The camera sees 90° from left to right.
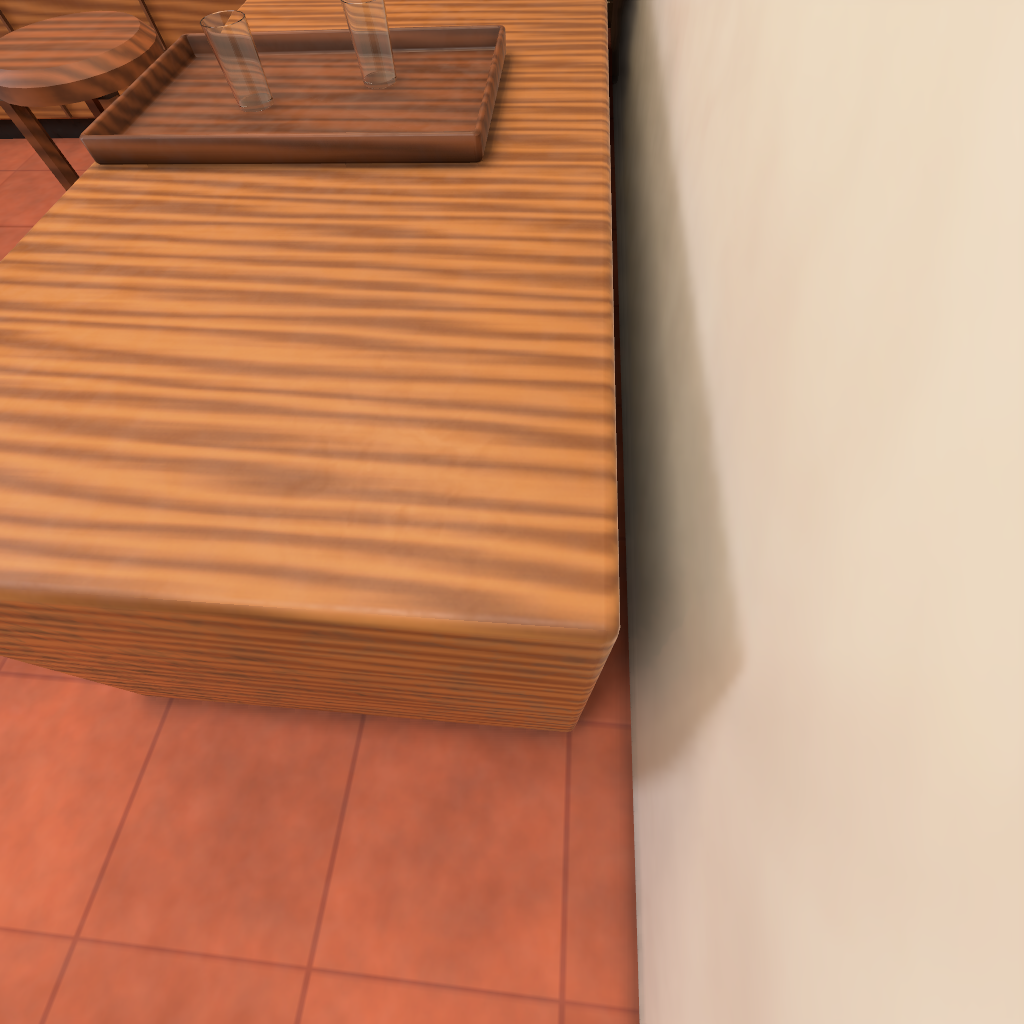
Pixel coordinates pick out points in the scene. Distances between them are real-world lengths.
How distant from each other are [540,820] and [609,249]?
2.873ft

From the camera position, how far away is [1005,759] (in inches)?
6.83

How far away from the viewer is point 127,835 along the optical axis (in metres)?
0.86

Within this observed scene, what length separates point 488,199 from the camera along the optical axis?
70.4cm

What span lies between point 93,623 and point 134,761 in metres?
0.62

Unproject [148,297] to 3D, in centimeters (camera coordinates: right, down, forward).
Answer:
(-45.2, -26.7, 62.9)

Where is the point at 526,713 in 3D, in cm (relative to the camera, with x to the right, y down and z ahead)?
(2.2, 29.9, 75.1)

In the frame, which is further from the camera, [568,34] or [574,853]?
[568,34]

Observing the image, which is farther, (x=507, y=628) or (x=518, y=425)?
(x=518, y=425)

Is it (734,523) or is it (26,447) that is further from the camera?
(26,447)

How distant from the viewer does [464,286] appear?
61.2 centimetres

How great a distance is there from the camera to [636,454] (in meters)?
1.01

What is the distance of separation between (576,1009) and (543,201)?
114.3 centimetres

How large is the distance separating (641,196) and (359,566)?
110.3 cm

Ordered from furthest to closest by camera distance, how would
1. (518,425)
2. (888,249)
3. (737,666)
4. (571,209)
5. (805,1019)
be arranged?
1. (571,209)
2. (518,425)
3. (737,666)
4. (805,1019)
5. (888,249)

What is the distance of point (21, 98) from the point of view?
981mm

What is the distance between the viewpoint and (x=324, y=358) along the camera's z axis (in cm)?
56.1

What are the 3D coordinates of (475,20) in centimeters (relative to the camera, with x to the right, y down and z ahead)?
(-7.5, -100.6, 103.6)

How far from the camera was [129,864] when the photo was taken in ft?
2.76

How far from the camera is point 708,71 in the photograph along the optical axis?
0.61 metres

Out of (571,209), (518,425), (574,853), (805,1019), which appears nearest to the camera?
(805,1019)

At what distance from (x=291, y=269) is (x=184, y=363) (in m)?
0.18

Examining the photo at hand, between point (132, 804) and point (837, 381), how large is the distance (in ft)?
3.91
